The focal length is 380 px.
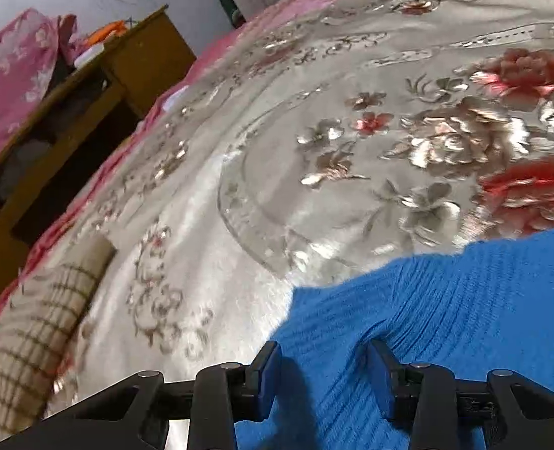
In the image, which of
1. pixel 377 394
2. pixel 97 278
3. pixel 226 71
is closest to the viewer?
pixel 377 394

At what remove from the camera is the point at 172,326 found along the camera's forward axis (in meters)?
0.26

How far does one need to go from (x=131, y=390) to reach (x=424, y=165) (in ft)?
0.82

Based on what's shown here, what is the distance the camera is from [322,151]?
13.01 inches

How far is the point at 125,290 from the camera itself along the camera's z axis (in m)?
0.35

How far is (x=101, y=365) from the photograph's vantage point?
30.1cm

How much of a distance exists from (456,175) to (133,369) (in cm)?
28.2

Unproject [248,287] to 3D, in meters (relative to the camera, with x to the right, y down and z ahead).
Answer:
(-0.020, 0.043, 0.255)

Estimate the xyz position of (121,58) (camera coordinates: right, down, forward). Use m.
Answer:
(-0.576, -0.607, 1.190)

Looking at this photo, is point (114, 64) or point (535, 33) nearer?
point (535, 33)

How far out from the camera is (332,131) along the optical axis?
34.7cm

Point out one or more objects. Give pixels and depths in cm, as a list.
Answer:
- checked cloth (30, 339): 33.4 cm

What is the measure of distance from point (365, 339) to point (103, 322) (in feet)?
0.98

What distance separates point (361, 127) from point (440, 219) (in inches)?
5.62

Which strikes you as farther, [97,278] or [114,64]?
[114,64]

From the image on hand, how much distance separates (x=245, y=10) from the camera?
198.3cm

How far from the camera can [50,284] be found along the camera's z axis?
40.9 cm

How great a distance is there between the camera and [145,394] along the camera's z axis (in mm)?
71
